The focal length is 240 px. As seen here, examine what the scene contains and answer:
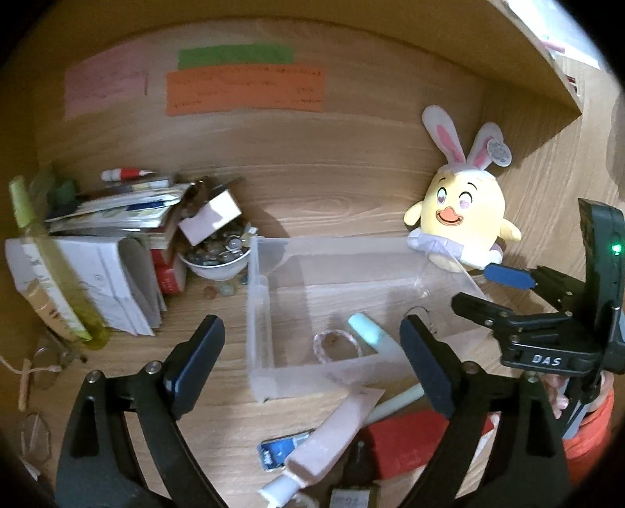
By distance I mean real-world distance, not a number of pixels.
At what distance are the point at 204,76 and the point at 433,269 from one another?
16.12 inches

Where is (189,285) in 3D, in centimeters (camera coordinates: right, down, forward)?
(-16.9, 4.6, 29.8)

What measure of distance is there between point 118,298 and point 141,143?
202 millimetres

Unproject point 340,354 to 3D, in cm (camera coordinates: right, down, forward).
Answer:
(3.1, 11.0, 24.1)

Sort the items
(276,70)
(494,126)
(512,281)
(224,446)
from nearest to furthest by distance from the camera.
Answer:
(224,446) → (512,281) → (276,70) → (494,126)

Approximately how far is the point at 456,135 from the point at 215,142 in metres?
0.371

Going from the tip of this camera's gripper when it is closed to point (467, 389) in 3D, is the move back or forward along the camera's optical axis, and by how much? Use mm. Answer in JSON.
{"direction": "back", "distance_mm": 74}

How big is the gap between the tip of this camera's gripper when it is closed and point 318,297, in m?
0.178

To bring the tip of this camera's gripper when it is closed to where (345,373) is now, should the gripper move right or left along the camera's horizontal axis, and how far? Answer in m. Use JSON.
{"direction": "right", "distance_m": 0.027}

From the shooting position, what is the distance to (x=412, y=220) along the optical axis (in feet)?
1.364

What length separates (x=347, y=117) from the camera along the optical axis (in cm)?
30.0

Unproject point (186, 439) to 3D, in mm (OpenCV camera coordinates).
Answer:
(-114, 170, 146)

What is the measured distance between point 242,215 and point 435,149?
1.160 ft

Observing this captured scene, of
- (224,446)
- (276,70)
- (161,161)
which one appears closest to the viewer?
(224,446)

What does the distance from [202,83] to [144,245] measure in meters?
0.206

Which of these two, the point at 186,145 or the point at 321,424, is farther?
the point at 186,145

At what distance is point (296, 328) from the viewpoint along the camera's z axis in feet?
0.877

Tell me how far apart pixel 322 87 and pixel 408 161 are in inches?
7.63

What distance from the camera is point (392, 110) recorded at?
1.001 feet

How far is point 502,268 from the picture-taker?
185mm

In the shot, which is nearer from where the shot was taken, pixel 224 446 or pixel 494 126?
pixel 224 446

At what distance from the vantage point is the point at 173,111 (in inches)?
8.99

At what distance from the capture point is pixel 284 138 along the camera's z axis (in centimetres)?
29.8

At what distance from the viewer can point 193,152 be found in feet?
0.889

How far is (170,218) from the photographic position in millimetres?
234

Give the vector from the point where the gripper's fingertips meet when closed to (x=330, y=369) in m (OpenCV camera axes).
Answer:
(0.014, 0.050, 0.028)

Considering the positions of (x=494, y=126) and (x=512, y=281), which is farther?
(x=494, y=126)
